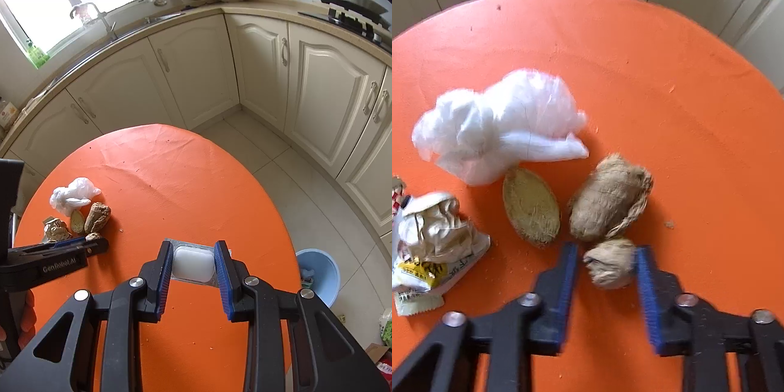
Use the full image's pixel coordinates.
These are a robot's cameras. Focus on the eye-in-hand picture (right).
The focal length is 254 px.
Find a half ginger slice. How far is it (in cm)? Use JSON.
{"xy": [532, 213], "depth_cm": 13.9}
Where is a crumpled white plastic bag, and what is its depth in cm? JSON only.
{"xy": [498, 133], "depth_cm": 12.2}
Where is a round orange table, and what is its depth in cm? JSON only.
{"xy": [707, 129], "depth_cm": 18.1}
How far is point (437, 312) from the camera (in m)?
0.134
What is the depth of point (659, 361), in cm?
14.4
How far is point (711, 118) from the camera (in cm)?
18.3
